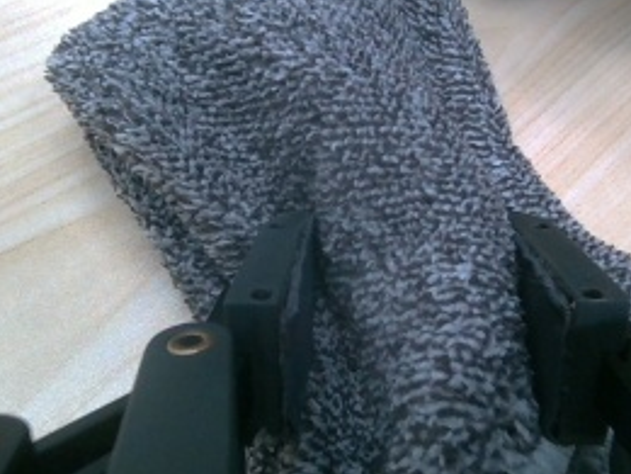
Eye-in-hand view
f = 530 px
Say how far the grey cloth at x=350, y=127 is from the point at x=183, y=134. [cm] Answer: 3.3 cm
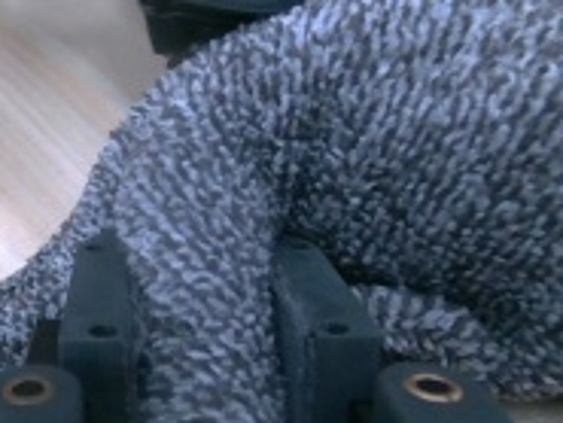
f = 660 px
Say how far the grey cloth at x=467, y=156 is from the point at x=53, y=7. [cm] Answer: 11.7 cm
